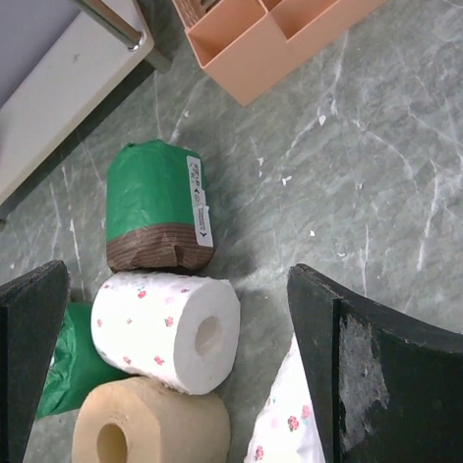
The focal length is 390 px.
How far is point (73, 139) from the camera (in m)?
0.688
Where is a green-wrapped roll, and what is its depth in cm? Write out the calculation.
Pixel: (157, 209)
Edges: (158, 141), (160, 266)
Size in the image = √((160 - 158)² + (266 - 141)²) = 125 px
True size ≈ 13.6 cm
Depth = focal length × true size / size in the image = 390 × 13.6 / 125 = 42.4 cm
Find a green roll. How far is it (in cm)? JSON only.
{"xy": [79, 370], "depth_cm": 38.6}
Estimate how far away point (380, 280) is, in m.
0.336
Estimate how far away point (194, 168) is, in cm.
42.8
